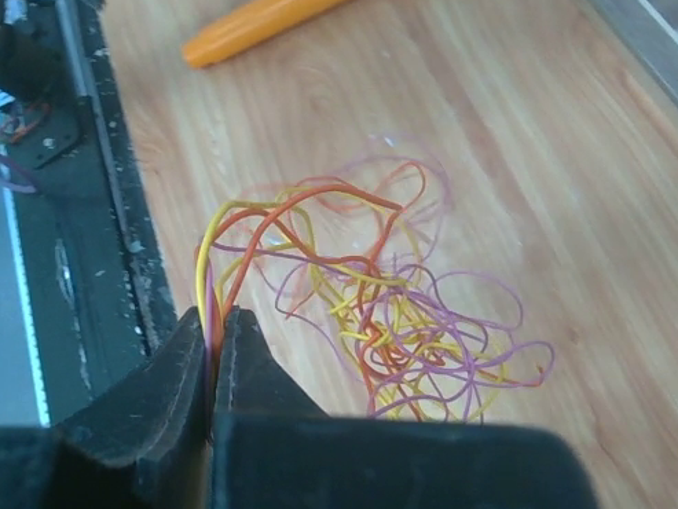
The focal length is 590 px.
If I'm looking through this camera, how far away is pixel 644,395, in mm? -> Roughly 358 millimeters from the viewpoint.
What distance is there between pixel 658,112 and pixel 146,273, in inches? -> Best guess: 15.2 inches.
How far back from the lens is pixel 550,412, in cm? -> Looks like 37.1 centimeters.
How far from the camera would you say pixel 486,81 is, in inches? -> Its depth is about 16.7 inches.
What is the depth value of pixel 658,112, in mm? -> Depth: 385 millimeters.
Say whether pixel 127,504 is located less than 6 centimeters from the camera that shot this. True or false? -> true
